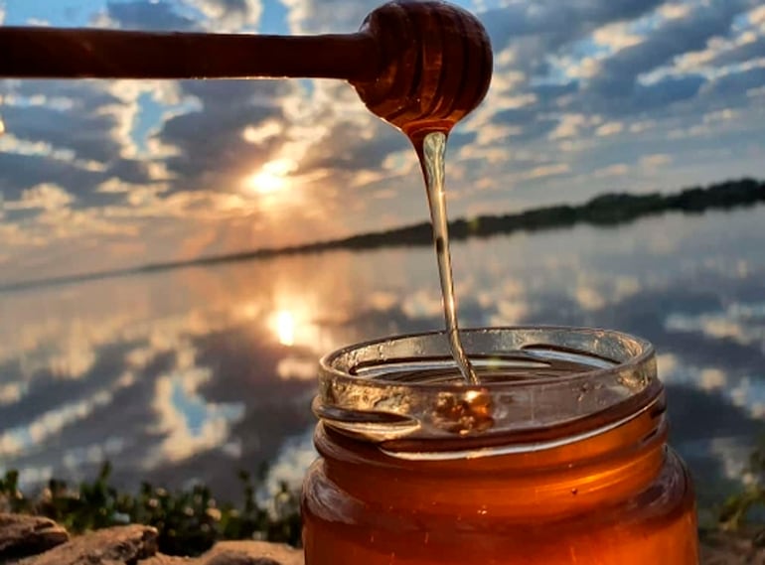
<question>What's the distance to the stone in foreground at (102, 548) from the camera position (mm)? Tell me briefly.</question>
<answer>It's about 828 mm away.</answer>
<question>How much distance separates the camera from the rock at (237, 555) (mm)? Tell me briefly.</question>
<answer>Its depth is about 853 mm.</answer>
